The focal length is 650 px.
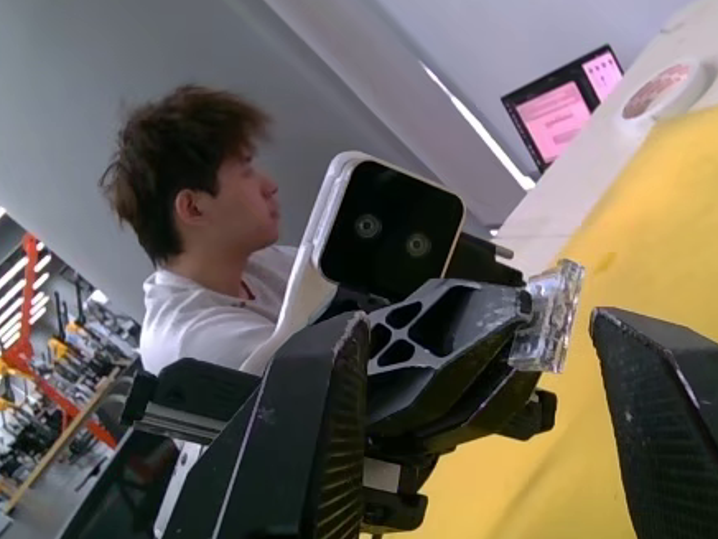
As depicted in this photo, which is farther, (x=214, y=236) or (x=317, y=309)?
(x=214, y=236)

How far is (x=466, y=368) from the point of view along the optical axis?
0.116m

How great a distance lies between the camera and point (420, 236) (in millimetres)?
220

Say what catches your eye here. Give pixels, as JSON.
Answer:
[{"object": "barely visible clear cover", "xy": [552, 315]}]

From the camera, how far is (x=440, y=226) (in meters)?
0.221

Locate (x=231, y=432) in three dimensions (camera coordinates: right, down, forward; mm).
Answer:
(-13, 17, 69)

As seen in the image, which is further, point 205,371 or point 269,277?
point 269,277

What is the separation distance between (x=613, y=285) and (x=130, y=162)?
0.722 metres

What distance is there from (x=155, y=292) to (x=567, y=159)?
0.607 meters

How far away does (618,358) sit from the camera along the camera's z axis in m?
0.091

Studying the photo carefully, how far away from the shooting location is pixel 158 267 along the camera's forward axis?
1.030 metres

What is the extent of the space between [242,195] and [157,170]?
120 mm

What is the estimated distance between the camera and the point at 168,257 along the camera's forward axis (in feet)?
3.322

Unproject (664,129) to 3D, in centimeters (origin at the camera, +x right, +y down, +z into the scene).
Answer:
(28.2, -13.0, 57.9)

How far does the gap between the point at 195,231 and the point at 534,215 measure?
507 mm

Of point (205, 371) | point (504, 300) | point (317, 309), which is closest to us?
point (504, 300)

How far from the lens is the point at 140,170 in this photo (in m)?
0.946

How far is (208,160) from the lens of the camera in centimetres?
94.5
